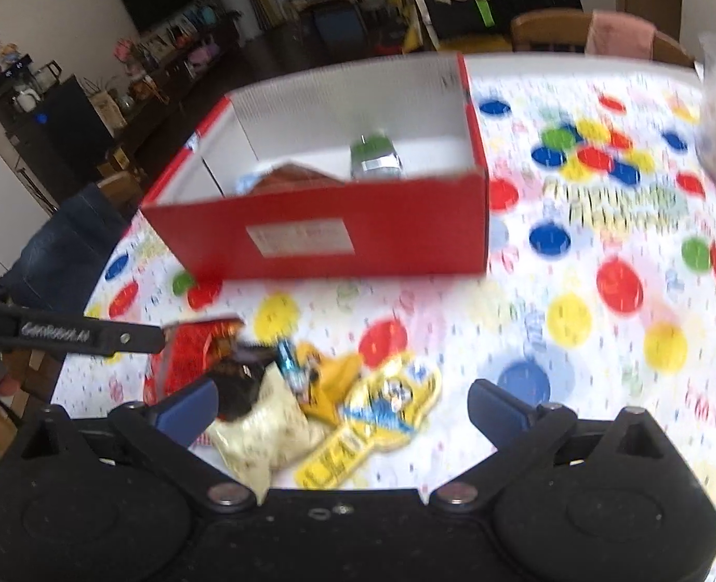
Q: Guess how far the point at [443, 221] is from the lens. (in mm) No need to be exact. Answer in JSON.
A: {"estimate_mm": 257}
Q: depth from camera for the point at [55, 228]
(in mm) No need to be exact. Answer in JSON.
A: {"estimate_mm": 528}
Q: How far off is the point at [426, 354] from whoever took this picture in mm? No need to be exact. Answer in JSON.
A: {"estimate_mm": 277}
